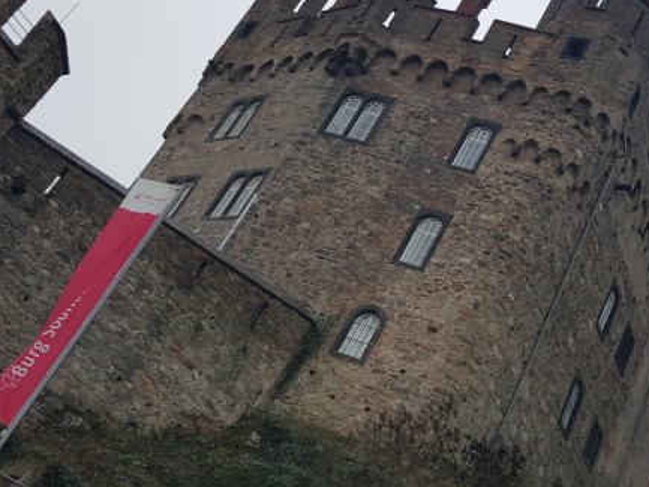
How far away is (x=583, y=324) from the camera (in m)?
25.2

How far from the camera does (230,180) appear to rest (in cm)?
2655

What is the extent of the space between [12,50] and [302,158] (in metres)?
9.26

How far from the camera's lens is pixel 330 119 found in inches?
1043

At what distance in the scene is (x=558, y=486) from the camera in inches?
950

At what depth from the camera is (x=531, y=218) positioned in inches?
905

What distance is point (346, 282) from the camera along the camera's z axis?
74.5 ft

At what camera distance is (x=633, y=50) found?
85.3 feet

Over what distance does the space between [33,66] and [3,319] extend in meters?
4.56

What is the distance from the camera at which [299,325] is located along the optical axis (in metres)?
22.1

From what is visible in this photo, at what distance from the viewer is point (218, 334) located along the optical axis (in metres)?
20.8

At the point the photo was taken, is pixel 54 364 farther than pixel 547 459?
No

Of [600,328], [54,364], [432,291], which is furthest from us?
[600,328]

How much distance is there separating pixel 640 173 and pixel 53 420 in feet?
56.8

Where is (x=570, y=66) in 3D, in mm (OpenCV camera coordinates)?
(6456, -4643, 25354)

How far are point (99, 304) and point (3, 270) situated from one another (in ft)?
14.6

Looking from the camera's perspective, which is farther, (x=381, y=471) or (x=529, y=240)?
(x=529, y=240)

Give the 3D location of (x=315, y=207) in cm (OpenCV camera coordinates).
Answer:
(-20, -89, 2437)

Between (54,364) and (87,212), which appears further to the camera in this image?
(87,212)

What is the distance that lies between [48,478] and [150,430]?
11.3ft

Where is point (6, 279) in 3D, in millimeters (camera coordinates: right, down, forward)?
(-5678, 648, 18209)

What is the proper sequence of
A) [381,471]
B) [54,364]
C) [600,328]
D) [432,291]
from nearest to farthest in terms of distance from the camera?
[54,364] → [381,471] → [432,291] → [600,328]

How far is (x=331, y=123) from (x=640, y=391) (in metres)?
13.2
